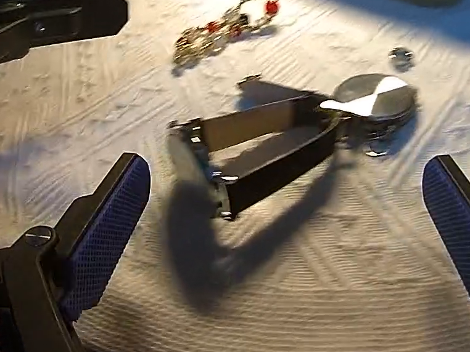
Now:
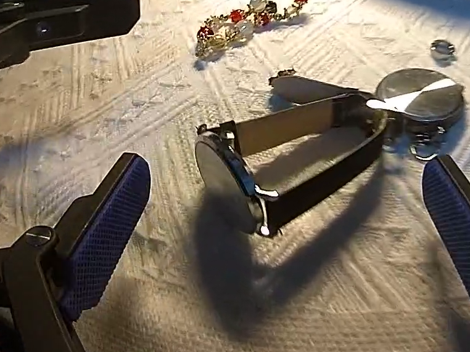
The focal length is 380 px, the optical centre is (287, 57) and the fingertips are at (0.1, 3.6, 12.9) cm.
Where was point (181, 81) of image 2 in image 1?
[159, 86]
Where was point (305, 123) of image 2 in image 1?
[268, 121]
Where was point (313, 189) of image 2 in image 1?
[270, 178]
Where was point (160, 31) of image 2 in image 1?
[142, 41]
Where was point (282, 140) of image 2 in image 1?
[247, 137]
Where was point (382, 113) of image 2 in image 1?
[334, 112]
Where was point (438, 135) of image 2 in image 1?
[388, 133]
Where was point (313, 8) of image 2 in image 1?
[283, 20]
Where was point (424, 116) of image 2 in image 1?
[376, 116]
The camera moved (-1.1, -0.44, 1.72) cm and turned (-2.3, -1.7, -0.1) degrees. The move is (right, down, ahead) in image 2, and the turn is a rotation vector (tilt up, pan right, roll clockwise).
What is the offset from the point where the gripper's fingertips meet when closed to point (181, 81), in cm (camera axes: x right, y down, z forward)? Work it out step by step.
Match in image 1: (159, 86)
Lens distortion: too large to triangulate
Depth by eye ≈ 18.8 cm
Right of the camera ≈ -5.4 cm
Down from the camera ≈ 1.2 cm
From the fingertips = (right, down, depth) - fingertips = (-5.4, 1.2, 18.8) - (0.1, 3.6, 12.9) = (-5.5, -2.4, 5.9) cm
If I closed now, would that point be between the fingertips? no
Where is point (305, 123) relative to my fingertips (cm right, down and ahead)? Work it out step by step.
Match in image 1: (268, 121)
Lens distortion: small
Corrected for the turn = (268, 121) rotated by (2.3, 1.7, 0.1) degrees = (279, 105)
Disparity in x = 279 - 305 = -26 px
Pixels from centre = 279 - 287 = -8 px
Depth = (focal length · move right - pixels from centre · move ahead) / disparity = (380 · (-1.1) - (-8) · 1.72) / (-26) = (-418 - (-13.76)) / (-26) = -404.24 / (-26) = 15.5 cm
Right of the camera = (x - centre x) · depth / focal length = (305 - 287) · 15.5 / 380 = 0.7 cm
Down from the camera = (y - centre y) · depth / focal length = (123 - 57) · 15.5 / 380 = 2.7 cm
From the fingertips = (right, down, depth) - fingertips = (0.7, 2.7, 15.5) - (0.1, 3.6, 12.9) = (0.6, -0.9, 2.6) cm
If I closed now, would that point be between the fingertips? no
